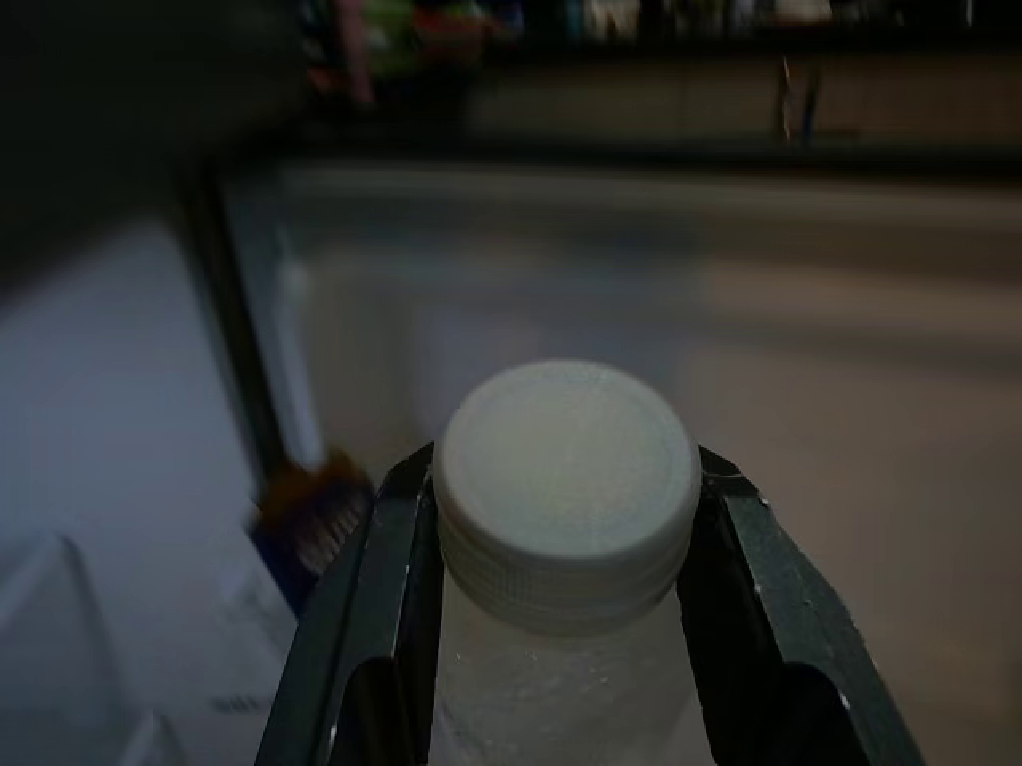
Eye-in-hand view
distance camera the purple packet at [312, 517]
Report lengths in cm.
19.9 centimeters.
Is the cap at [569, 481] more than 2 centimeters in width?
Yes.
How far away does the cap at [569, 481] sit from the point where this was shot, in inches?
3.2 inches.
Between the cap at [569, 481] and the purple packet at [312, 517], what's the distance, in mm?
141 millimeters.
